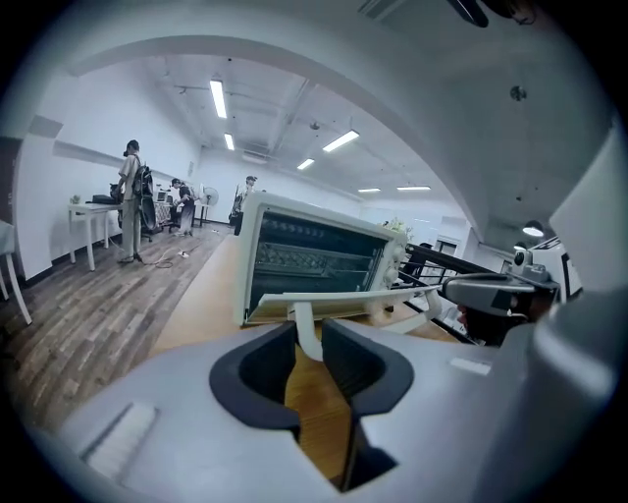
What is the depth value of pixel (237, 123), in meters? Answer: about 3.266 m
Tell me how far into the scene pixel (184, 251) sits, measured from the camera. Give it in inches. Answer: about 88.6 in
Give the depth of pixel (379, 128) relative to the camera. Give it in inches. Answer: about 105.7 in
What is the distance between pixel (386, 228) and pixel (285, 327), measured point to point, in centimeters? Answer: about 33.6 cm
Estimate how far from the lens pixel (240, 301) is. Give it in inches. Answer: about 9.6 in
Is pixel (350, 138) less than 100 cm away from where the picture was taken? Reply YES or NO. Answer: NO
